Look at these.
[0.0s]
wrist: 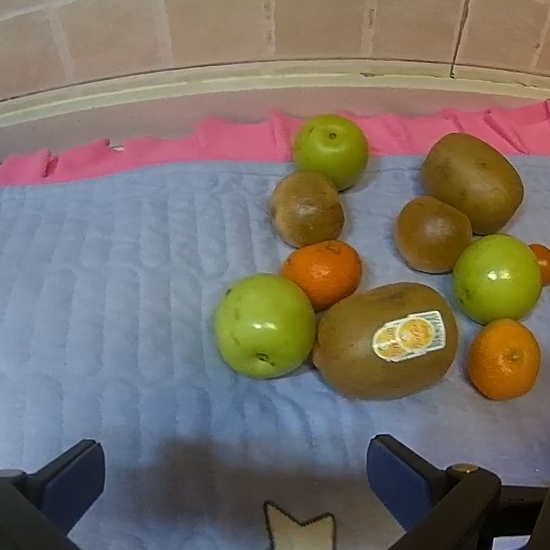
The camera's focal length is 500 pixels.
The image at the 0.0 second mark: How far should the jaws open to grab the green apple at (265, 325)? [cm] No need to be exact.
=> 4
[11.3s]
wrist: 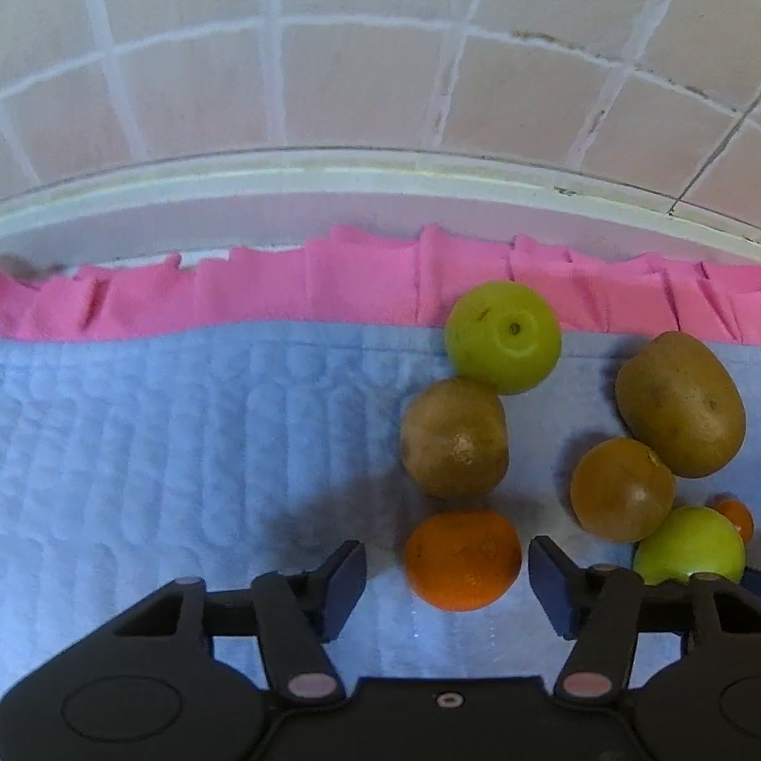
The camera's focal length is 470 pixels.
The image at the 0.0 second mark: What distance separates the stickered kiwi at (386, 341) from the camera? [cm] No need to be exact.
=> 19
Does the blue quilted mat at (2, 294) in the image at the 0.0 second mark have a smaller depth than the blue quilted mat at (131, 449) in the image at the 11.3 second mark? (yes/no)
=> no
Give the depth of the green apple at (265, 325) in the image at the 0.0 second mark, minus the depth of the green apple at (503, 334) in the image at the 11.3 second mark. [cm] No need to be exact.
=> 4
